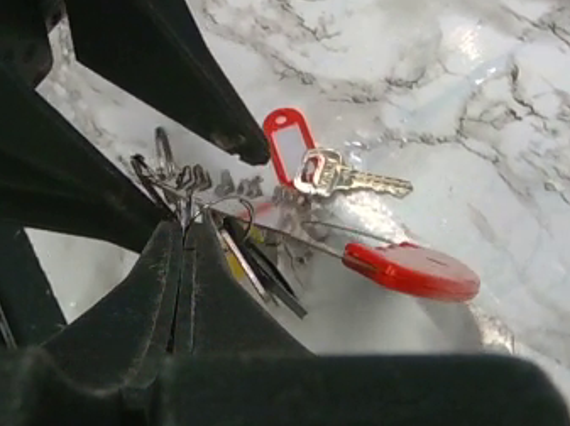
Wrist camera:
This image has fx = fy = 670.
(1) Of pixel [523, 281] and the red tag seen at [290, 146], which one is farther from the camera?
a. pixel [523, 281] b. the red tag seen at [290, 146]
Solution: b
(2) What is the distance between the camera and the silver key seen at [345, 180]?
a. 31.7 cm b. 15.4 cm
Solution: a
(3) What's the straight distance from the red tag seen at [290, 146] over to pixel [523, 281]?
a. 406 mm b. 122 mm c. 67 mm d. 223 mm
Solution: b
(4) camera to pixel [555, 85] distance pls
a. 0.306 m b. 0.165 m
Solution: a
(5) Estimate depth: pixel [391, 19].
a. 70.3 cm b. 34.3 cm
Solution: b
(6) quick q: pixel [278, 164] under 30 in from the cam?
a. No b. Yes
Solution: b
